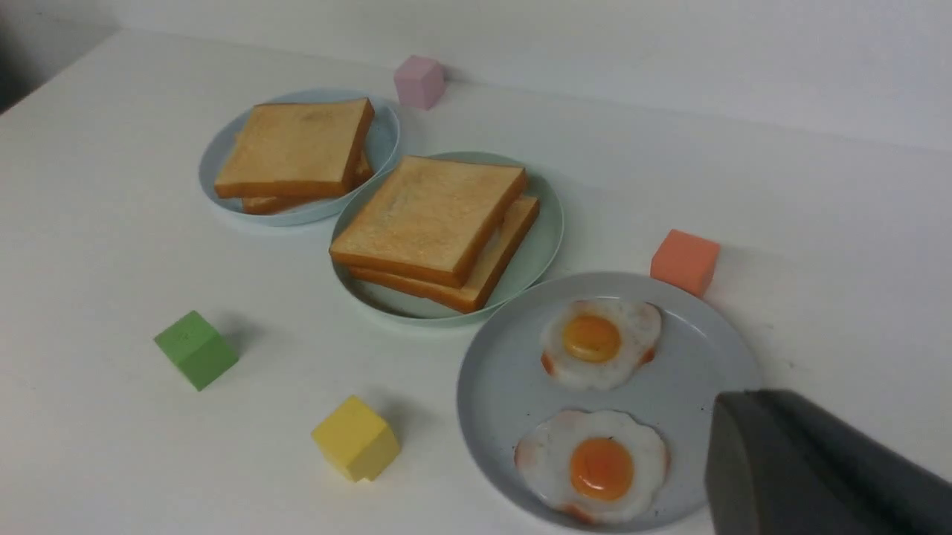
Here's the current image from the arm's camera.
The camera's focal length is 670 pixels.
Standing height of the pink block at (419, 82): 36 mm.
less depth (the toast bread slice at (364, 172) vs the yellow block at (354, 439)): The yellow block.
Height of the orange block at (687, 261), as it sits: 36 mm.
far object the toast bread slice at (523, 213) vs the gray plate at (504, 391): The toast bread slice.
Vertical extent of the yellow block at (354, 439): 36 mm.
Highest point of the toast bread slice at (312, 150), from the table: 37 mm.
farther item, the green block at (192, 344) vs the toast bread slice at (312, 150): The toast bread slice.
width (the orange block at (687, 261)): 40 mm.
